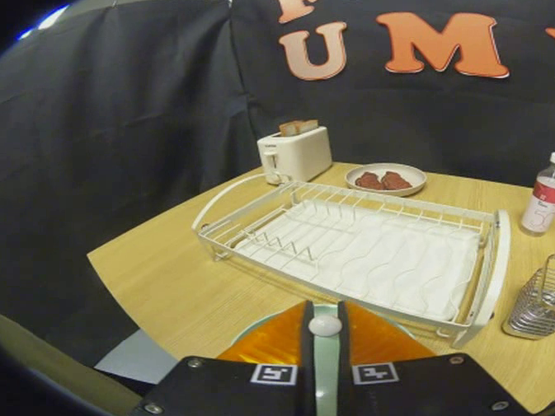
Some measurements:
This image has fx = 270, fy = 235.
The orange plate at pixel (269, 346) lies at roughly 0.093 m from the camera.
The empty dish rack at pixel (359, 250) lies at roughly 0.402 m from the camera.
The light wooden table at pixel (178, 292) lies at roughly 0.414 m from the camera.
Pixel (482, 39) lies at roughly 0.384 m from the camera.
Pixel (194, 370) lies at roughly 0.070 m from the camera.
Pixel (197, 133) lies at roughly 1.017 m from the camera.
